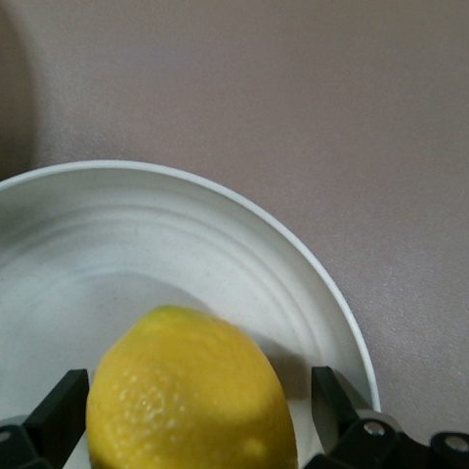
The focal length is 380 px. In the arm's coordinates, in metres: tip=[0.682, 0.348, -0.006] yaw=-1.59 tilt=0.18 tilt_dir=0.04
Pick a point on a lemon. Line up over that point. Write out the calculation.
Lemon: pixel (186, 393)
Spot straight below the gripper: (201, 373)
Error right in the picture ≈ 0.001 m
Error up in the picture ≈ 0.015 m, ignoring height (the point only appears below the landing spot because of the viewpoint)
Picture right, in the arm's axes = (cos(yaw), sin(yaw)) = (cos(-1.59), sin(-1.59)) = (-0.019, -1.000)
Picture up, in the arm's axes = (-sin(yaw), cos(yaw)) = (1.000, -0.019)
Move = error right × picture right + error up × picture up = 0.001 × (-0.019, -1.000) + 0.015 × (1.000, -0.019) = (0.015, -0.001) m
Goal = tip + move = (0.682, 0.348) + (0.015, -0.001) = (0.697, 0.347) m
Distance to move = √(0.015² + (-0.001)²) = 0.015 m
Lined up to begin with (within 0.02 m)? 0.015 < 0.02, so yes
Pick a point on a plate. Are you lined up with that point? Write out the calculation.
Plate: pixel (31, 276)
Spot straight below the gripper: (201, 373)
Error right in the picture ≈ -0.068 m
Error up in the picture ≈ 0.044 m
Picture right, in the arm's axes = (cos(yaw), sin(yaw)) = (cos(-1.59), sin(-1.59)) = (-0.019, -1.000)
Picture up, in the arm's axes = (-sin(yaw), cos(yaw)) = (1.000, -0.019)
Move = error right × picture right + error up × picture up = -0.068 × (-0.019, -1.000) + 0.044 × (1.000, -0.019) = (0.045, 0.067) m
Goal = tip + move = (0.682, 0.348) + (0.045, 0.067) = (0.727, 0.415) m
Distance to move = √(0.045² + 0.067²) = 0.081 m
Lined up (within 0.02 m)? 0.081 ≥ 0.02, so no
